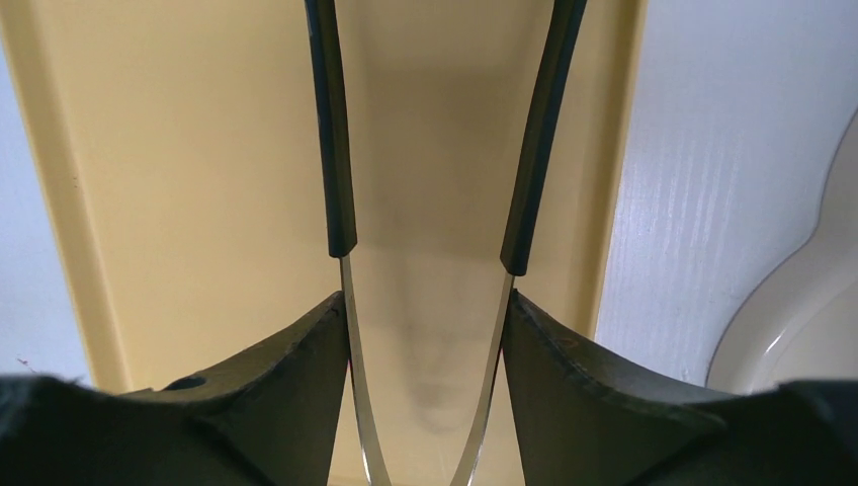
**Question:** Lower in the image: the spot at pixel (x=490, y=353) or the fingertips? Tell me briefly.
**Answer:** In the image, the spot at pixel (x=490, y=353) appears lower than the fingertips.

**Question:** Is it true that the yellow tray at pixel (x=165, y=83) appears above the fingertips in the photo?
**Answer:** Yes.

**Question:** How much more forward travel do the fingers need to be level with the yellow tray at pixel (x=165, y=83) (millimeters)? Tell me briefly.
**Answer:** 75 mm in the pointing direction.

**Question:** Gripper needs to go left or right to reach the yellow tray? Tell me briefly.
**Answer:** Should be left.

